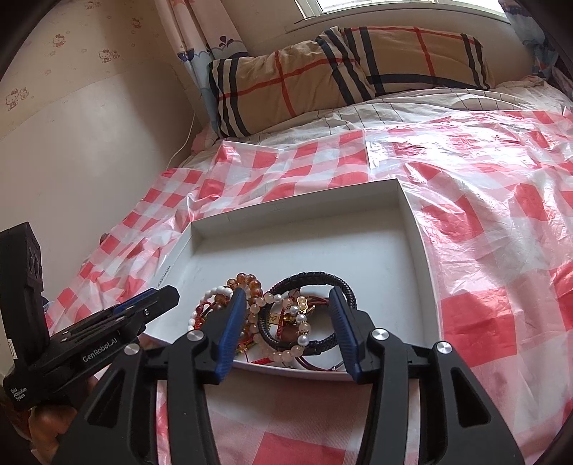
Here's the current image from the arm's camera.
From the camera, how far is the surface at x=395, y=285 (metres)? 0.160 m
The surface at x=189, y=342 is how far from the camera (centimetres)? 7.1 cm
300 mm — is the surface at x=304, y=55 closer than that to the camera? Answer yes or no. no
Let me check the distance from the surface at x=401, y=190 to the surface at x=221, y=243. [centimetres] 23.3 cm
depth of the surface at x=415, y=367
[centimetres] 6.3 cm
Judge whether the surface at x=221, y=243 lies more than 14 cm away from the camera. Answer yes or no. yes
